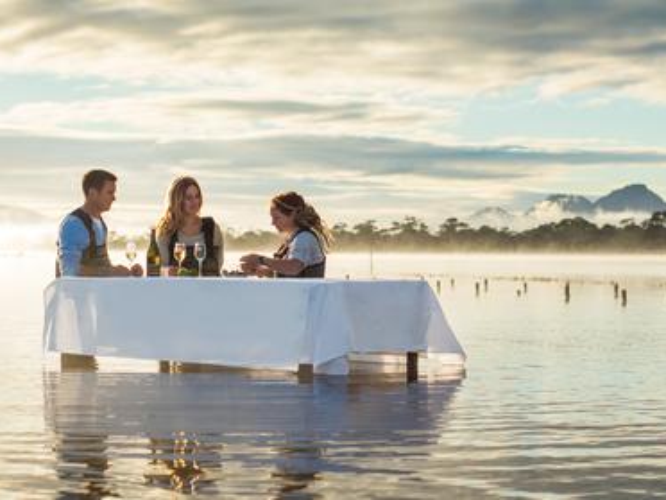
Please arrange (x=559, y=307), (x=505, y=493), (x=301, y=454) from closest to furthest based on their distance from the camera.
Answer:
(x=505, y=493)
(x=301, y=454)
(x=559, y=307)

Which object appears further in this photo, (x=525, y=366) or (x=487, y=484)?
(x=525, y=366)

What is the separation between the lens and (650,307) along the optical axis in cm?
4864

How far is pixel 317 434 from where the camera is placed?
11391mm

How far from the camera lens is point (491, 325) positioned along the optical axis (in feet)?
112

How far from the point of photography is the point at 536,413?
1348 cm

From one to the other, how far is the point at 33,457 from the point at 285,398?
4.13 m

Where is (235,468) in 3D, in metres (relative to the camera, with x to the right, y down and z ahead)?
(-0.60, 1.33, 9.68)

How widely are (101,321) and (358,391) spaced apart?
3.20 metres

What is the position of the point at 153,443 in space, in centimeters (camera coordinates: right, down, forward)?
(-124, 134, 1096)

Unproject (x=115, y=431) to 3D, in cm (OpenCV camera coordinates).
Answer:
(-160, 133, 1171)

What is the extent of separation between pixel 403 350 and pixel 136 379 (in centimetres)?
294

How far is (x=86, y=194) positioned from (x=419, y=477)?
7517 millimetres

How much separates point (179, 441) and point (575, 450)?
8.98ft

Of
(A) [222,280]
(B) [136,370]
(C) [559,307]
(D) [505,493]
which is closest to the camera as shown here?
(D) [505,493]

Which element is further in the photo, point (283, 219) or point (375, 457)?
point (283, 219)

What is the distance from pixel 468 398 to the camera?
48.2ft

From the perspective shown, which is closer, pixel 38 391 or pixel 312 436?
pixel 312 436

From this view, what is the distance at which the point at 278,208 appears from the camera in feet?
50.4

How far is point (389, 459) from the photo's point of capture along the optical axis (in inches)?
396

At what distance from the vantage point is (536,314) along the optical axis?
41.5 meters

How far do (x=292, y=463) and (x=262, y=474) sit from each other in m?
0.51

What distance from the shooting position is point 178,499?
335 inches
